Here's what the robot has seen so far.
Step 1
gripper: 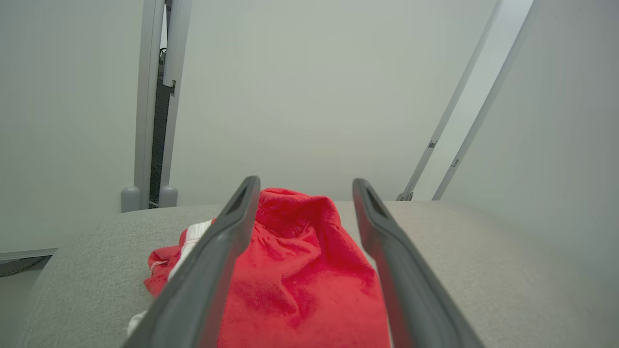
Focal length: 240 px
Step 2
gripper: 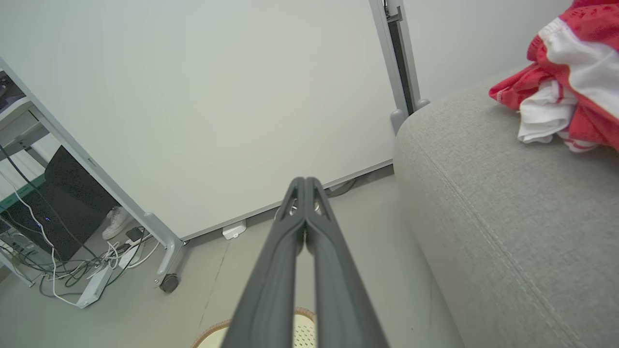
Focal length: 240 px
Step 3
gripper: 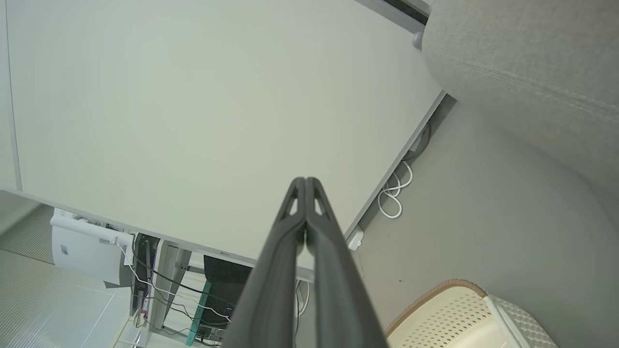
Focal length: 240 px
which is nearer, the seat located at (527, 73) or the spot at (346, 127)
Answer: the seat located at (527, 73)
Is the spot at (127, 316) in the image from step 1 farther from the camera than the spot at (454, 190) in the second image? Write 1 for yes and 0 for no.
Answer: 0
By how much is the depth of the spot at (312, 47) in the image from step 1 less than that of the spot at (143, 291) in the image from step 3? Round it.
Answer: 0.64 metres
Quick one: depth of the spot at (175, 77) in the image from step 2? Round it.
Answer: around 0.65 metres
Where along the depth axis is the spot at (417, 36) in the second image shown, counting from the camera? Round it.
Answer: around 0.61 metres
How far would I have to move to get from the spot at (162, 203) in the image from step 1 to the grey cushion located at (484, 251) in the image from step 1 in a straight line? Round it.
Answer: around 0.76 metres
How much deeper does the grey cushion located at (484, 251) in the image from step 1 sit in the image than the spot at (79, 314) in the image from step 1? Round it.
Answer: around 0.29 metres
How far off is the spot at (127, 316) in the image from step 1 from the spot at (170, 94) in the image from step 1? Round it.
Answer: around 0.45 metres
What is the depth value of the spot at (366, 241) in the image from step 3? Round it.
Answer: around 0.94 metres
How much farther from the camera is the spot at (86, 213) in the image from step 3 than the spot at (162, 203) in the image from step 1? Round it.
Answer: 0.24 metres
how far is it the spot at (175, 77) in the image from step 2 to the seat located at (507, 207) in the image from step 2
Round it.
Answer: around 0.76 metres
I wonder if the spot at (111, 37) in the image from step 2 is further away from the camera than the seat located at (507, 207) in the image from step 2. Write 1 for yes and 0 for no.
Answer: 1
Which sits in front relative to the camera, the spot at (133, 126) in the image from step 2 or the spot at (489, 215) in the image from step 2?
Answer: the spot at (489, 215) in the image from step 2
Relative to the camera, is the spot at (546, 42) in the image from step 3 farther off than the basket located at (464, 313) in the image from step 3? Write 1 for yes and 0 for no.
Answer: 0
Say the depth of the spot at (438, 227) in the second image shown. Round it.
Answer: around 0.30 metres
